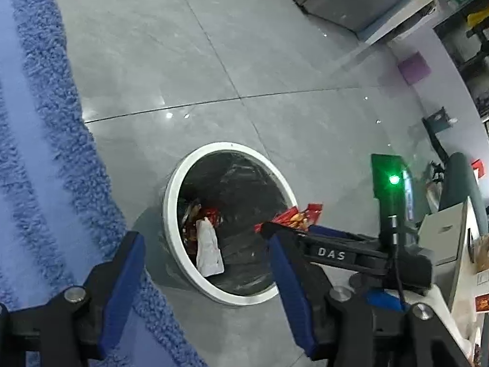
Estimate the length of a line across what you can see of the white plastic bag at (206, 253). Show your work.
Real size ≈ 11.2 cm
Endpoints: (199, 220), (212, 274)
Size in pixels = √((212 − 199)² + (274 − 220)²) = 56 px
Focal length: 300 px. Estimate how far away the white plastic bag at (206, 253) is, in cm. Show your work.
Depth = focal length × real size / size in pixels = 300 × 11.2 / 56 = 60.0 cm
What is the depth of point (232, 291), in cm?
43.6
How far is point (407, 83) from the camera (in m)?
2.94
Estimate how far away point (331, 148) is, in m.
1.18
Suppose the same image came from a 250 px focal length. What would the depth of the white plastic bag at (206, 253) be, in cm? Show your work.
Depth = focal length × real size / size in pixels = 250 × 11.2 / 56 = 50.0 cm
